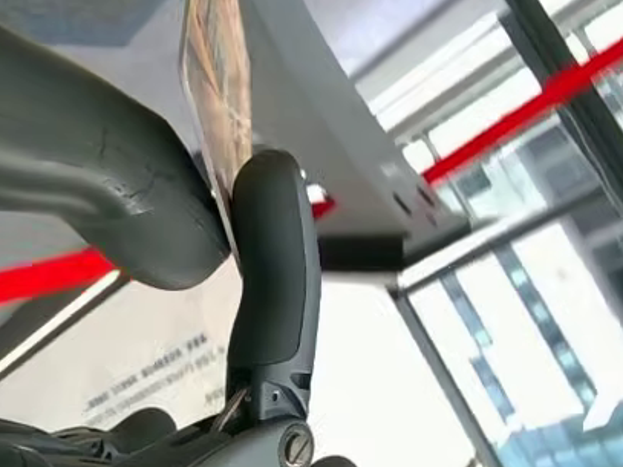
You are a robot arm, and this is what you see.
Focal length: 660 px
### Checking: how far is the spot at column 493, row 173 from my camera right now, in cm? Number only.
396

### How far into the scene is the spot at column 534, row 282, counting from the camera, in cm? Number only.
395

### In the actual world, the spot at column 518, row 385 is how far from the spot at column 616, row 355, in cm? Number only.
57

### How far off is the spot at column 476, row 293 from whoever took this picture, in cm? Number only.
412

